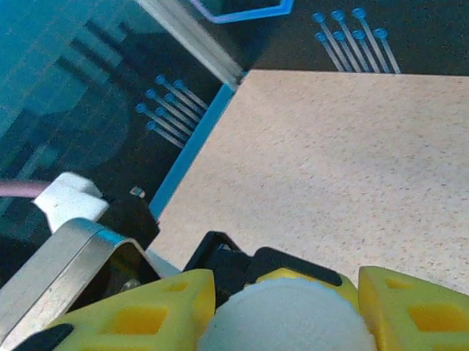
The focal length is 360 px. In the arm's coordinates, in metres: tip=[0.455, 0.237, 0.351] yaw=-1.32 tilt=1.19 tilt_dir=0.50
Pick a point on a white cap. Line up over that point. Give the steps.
White cap: at (281, 336)
Going straight down, the gripper lands at: (285, 285)
Offset right in the image ≈ 0.005 m
Offset up in the image ≈ -0.015 m
Image right, in the arm's axes = (cos(yaw), sin(yaw)) = (cos(-1.32), sin(-1.32)) = (0.248, -0.969)
Image up, in the arm's axes = (-sin(yaw), cos(yaw)) = (0.969, 0.248)
Move = offset right × image right + offset up × image up = 0.005 × (0.248, -0.969) + (-0.015) × (0.969, 0.248) = (-0.013, -0.009) m
New position = tip + move = (0.455, 0.237) + (-0.013, -0.009) = (0.442, 0.228) m
Distance to move = √((-0.013)² + (-0.009)²) = 0.016 m
Lined up before the move (within 0.02 m)? 0.016 < 0.02, so yes
